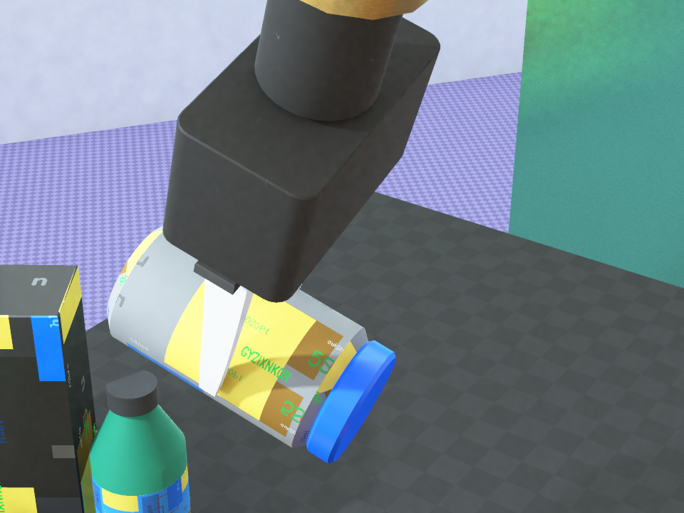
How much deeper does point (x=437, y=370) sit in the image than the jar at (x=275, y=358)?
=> approx. 444 millimetres
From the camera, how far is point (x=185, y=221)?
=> approx. 461 millimetres
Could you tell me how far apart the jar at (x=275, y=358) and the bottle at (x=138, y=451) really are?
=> approx. 199 millimetres
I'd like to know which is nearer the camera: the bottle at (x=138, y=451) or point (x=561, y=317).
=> the bottle at (x=138, y=451)
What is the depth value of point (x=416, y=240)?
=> approx. 1194 millimetres
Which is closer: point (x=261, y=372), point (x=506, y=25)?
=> point (x=261, y=372)
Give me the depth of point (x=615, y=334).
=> approx. 1050 millimetres
